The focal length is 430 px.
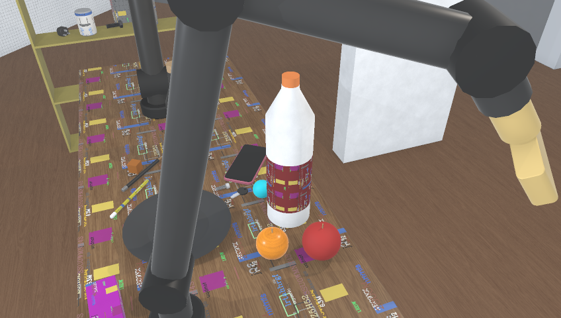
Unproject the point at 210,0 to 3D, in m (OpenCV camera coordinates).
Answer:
(-0.057, -0.129, 0.351)

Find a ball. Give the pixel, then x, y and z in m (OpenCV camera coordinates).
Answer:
[260, 189], at (-0.043, 0.063, 0.910)

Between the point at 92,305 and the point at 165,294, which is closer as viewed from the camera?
the point at 165,294

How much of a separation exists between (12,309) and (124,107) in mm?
852

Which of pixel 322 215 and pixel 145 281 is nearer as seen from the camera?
pixel 145 281

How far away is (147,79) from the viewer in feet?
3.745

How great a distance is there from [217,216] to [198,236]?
59mm

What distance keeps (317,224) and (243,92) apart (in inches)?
25.99

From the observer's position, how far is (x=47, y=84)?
2.016m

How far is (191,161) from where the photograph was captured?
0.464 metres

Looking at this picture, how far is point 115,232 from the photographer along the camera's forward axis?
0.854m

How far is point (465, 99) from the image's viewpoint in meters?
2.698

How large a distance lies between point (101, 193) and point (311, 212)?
1.514ft

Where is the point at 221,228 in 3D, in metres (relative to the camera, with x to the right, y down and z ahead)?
(-0.115, 0.135, 0.845)

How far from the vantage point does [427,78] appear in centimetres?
203.6

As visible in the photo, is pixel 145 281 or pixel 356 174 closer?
pixel 145 281

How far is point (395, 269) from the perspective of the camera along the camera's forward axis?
1.631m

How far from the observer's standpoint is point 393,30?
36.3cm

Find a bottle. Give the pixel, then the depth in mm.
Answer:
(289, 154), 756 mm

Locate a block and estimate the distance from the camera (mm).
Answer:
(134, 166), 989 mm
